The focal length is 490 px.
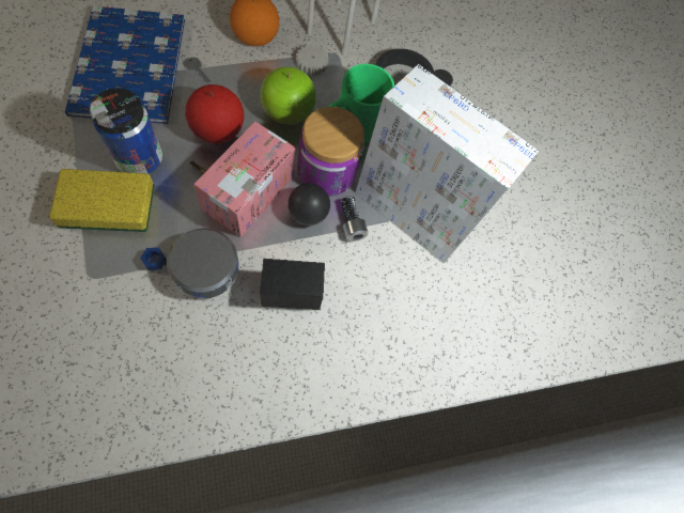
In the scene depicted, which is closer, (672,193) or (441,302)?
(441,302)

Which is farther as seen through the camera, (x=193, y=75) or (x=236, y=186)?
(x=193, y=75)

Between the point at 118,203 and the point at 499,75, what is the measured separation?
0.63 metres

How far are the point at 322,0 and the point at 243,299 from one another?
542 millimetres

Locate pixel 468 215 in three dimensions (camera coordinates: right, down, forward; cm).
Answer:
(14.5, -4.7, 56.6)

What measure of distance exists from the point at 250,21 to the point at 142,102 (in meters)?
0.20

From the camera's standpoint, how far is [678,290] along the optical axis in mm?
712

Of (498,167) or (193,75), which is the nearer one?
(498,167)

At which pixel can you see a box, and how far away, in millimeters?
(292,284), 586 millimeters

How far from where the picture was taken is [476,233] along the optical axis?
0.71 metres

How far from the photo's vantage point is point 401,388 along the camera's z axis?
61.2cm

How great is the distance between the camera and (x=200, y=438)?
56.4 cm

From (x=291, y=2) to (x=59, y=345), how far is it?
637 millimetres

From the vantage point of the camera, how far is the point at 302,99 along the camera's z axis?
683 mm

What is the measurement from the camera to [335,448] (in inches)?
46.88

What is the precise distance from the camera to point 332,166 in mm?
627

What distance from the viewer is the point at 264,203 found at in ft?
2.17

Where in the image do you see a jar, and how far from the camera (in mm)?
(330, 149), 615 mm

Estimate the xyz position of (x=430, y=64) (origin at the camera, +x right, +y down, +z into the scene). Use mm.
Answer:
(140, -304, 785)

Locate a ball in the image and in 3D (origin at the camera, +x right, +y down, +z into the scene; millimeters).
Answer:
(309, 204), at (-42, -66, 631)
